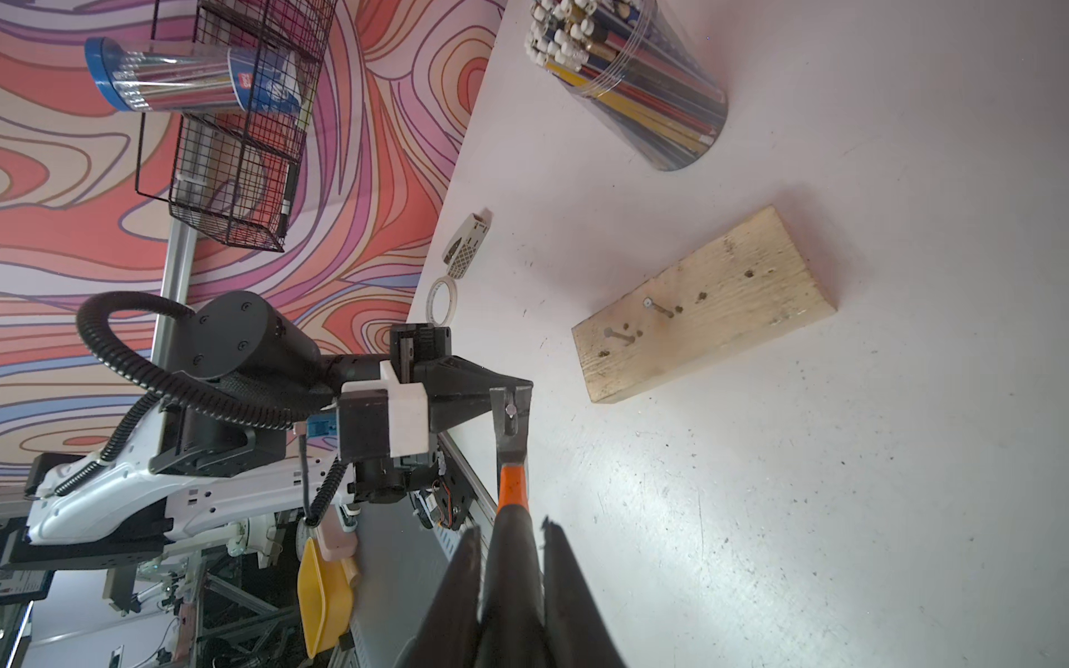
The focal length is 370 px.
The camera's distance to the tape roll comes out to 27in.
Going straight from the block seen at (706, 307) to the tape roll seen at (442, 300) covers 19in.
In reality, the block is 3in wide.
